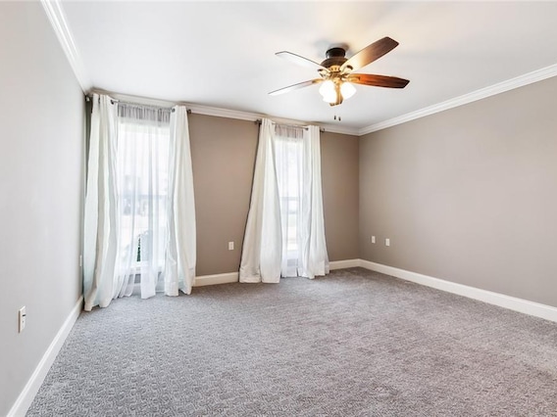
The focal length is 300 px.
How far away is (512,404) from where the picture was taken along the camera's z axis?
1705 mm

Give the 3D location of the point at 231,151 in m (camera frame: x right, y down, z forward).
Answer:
(-0.68, -0.84, 4.35)

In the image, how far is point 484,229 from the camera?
11.5 feet

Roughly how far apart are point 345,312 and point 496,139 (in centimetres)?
261

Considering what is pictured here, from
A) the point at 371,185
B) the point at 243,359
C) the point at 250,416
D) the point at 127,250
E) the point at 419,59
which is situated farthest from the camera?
the point at 371,185

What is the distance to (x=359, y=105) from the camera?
3.99 m

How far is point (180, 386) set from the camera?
1870 mm

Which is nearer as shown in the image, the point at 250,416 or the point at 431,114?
the point at 250,416

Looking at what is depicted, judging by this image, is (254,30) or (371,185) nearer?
(254,30)

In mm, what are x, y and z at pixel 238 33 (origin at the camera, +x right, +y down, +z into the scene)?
(-311, -1372, 2327)

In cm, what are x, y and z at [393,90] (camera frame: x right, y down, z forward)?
(134, -138, 346)

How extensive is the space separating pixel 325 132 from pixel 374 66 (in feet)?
7.25

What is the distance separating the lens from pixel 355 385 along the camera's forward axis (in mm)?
1886

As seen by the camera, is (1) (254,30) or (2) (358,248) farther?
(2) (358,248)

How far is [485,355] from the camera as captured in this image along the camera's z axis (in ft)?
7.37

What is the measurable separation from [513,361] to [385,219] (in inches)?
112

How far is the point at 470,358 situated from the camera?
7.24ft

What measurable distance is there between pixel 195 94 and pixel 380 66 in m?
2.15

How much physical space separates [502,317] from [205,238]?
357cm

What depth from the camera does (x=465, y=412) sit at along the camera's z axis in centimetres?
164

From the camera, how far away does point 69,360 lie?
7.02ft

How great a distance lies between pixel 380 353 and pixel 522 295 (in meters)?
2.02

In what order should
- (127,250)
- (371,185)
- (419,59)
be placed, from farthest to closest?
1. (371,185)
2. (127,250)
3. (419,59)
